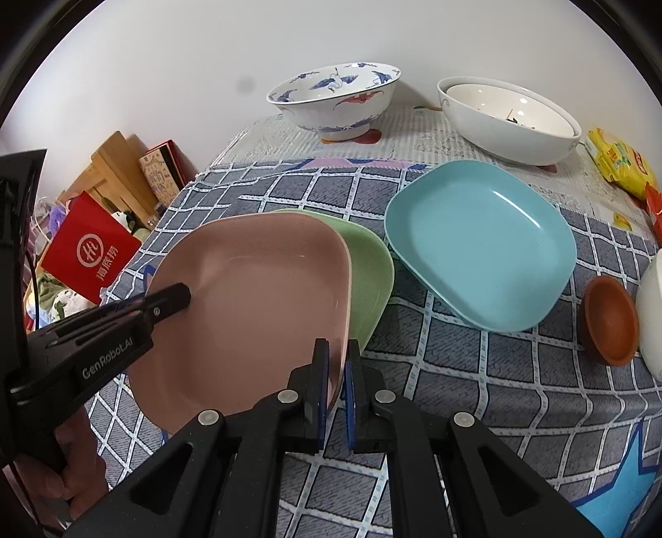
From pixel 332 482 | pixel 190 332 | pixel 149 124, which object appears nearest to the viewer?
pixel 332 482

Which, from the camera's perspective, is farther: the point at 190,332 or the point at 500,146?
the point at 500,146

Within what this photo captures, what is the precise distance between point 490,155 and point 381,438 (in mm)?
315

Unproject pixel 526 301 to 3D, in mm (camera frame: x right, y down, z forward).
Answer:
(134, 14, 142)

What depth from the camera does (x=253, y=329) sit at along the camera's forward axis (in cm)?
15.5

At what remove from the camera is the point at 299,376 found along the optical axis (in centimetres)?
9.2

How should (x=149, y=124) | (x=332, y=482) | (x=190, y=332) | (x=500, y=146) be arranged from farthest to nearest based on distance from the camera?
(x=149, y=124) > (x=500, y=146) > (x=190, y=332) > (x=332, y=482)

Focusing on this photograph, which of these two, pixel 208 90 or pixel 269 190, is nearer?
pixel 269 190

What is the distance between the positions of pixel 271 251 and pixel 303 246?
2.6cm

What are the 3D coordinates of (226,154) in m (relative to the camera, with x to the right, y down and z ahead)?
(-0.180, -0.209, 0.354)

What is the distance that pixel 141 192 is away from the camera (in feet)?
1.898

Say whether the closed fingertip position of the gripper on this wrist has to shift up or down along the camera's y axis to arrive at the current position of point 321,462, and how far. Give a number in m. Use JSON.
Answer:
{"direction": "down", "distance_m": 0.070}

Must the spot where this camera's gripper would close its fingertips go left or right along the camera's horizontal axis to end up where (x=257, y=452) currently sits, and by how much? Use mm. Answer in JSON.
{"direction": "left", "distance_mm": 21}

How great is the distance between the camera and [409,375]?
0.437ft

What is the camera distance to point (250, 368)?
14.2 cm

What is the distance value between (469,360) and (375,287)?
2.97 inches

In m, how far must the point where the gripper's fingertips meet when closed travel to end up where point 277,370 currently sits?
0.038

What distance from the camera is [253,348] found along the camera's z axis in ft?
0.488

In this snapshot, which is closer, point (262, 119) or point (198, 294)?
point (198, 294)

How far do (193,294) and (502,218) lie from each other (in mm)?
261

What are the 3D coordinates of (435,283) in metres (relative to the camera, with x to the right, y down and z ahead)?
(0.067, 0.001, 0.163)

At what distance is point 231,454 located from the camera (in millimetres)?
60

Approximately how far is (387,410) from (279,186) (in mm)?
231

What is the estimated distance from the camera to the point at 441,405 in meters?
0.121

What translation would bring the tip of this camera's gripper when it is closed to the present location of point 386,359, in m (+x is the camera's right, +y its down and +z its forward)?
(0.029, 0.009, 0.015)

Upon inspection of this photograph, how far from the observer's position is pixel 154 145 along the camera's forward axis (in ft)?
1.710

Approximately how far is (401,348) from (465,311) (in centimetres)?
5.1
